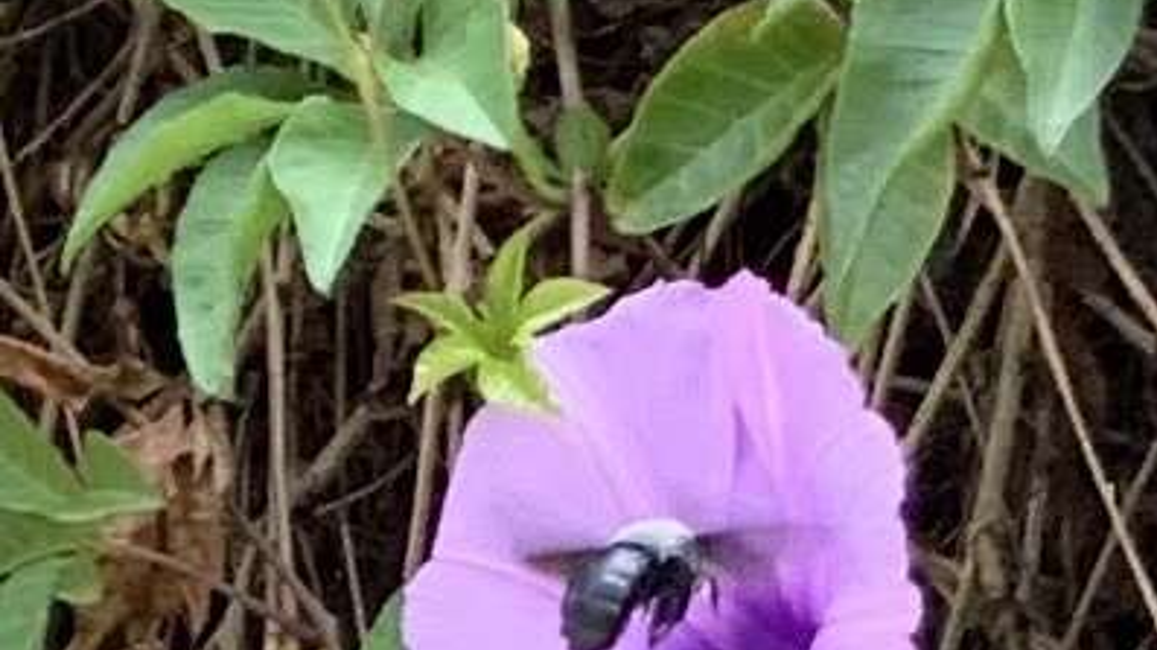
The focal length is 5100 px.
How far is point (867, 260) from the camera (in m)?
0.553
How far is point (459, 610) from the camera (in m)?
0.577
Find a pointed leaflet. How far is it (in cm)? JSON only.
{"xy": [904, 88], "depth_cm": 53.1}
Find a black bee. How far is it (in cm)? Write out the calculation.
Position in the image: (642, 581)
Endpoints: (561, 613), (759, 537)
Apparent size = sqrt((759 - 561)**2 + (613 - 537)**2) = 212 px
Actual size ~ 2.3 cm
Distance = focal length * actual size / apparent size = 5100 * 2.3 / 212 = 55.3 cm
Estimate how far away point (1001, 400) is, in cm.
62.7
